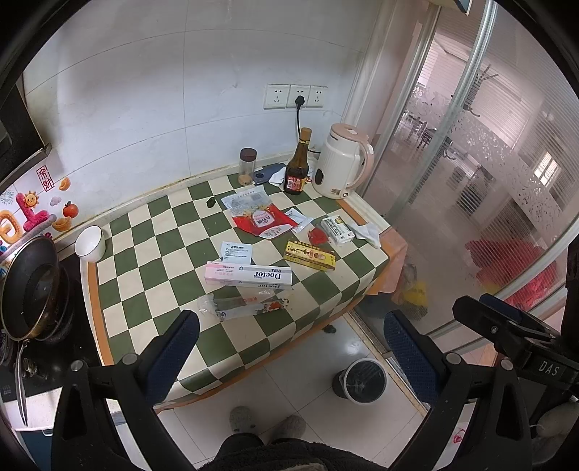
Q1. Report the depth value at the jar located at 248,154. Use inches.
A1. 25.1 in

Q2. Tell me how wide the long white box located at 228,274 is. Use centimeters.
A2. 5.1 cm

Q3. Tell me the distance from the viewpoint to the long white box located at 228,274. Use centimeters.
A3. 49.0 cm

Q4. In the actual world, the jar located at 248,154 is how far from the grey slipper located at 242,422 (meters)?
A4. 1.125 m

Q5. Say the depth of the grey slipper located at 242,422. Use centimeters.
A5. 78.0 cm

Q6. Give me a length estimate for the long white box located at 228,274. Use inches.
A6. 7.9 in

